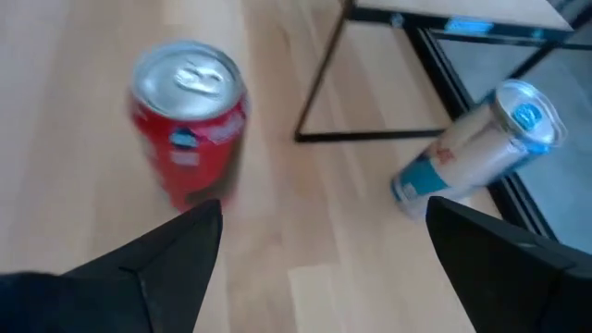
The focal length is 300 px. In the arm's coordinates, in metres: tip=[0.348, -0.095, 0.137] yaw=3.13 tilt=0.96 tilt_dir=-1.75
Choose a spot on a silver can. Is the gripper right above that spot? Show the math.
Silver can: at (511, 130)
Spot straight below the gripper: (266, 292)
Gap right in the image ≈ 0.128 m
Gap up in the image ≈ 0.075 m
Image right, in the arm's axes = (cos(yaw), sin(yaw)) = (cos(3.13), sin(3.13)) = (-1.000, 0.012)
Image up, in the arm's axes = (-sin(yaw), cos(yaw)) = (-0.012, -1.000)
Move = gap right * image right + gap up * image up = 0.128 * (-1.000, 0.012) + 0.075 * (-0.012, -1.000) = (-0.129, -0.073) m
Target = tip + move = (0.348, -0.095) + (-0.129, -0.073) = (0.219, -0.168) m
Length of the move = sqrt((-0.129)^2 + (-0.073)^2) = 0.148 m
Lined up (within 0.02 m)? 0.148 >= 0.02, so no
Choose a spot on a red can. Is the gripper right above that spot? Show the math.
Red can: at (188, 105)
Spot straight below the gripper: (266, 292)
Gap right in the image ≈ -0.060 m
Gap up in the image ≈ 0.058 m
Image right, in the arm's axes = (cos(yaw), sin(yaw)) = (cos(3.13), sin(3.13)) = (-1.000, 0.012)
Image up, in the arm's axes = (-sin(yaw), cos(yaw)) = (-0.012, -1.000)
Move = gap right * image right + gap up * image up = -0.060 * (-1.000, 0.012) + 0.058 * (-0.012, -1.000) = (0.059, -0.059) m
Target = tip + move = (0.348, -0.095) + (0.059, -0.059) = (0.407, -0.154) m
Length of the move = sqrt(0.059^2 + (-0.059)^2) = 0.083 m
Lined up (within 0.02 m)? 0.083 >= 0.02, so no
